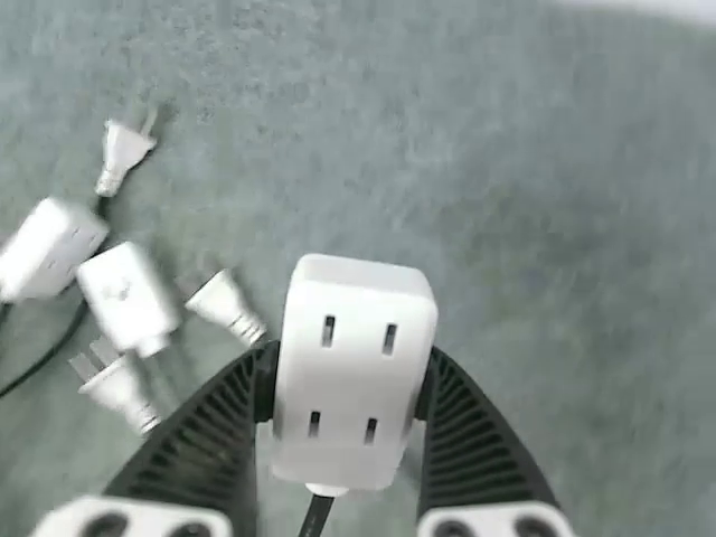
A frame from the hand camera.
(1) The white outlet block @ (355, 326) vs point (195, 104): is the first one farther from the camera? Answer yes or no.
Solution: no
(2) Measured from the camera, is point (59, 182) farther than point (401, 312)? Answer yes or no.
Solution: yes
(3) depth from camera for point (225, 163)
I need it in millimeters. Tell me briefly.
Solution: 287 mm or so.
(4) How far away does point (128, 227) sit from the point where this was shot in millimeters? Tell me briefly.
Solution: 283 mm or so.
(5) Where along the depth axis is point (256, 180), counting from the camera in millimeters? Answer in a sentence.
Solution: The depth is 285 mm.
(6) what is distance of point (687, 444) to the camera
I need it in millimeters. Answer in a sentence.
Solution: The camera is 252 mm from point (687, 444).
